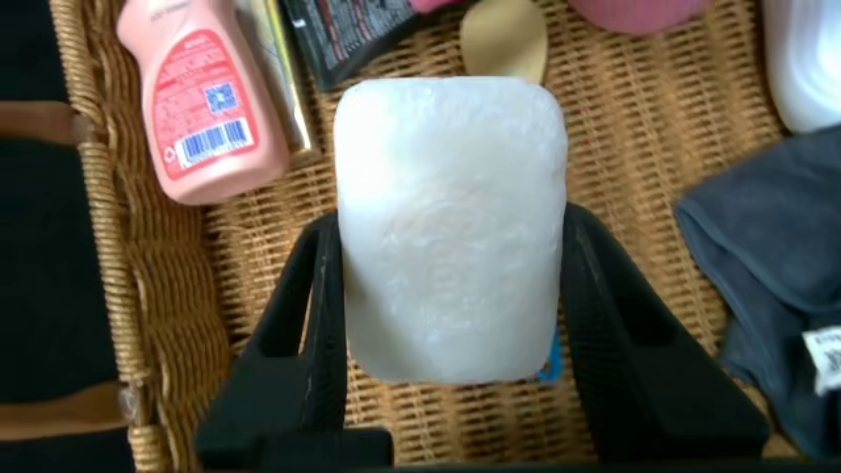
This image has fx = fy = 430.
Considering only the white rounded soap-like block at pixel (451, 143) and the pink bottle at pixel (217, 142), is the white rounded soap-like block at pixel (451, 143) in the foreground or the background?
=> the foreground
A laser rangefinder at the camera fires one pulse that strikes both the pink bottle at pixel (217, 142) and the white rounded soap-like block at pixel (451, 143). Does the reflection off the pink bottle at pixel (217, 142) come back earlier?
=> no
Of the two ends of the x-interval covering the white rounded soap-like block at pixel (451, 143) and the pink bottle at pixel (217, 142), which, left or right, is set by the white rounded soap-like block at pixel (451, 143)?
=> right
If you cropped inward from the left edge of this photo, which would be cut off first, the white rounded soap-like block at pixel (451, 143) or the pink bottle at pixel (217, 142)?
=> the pink bottle
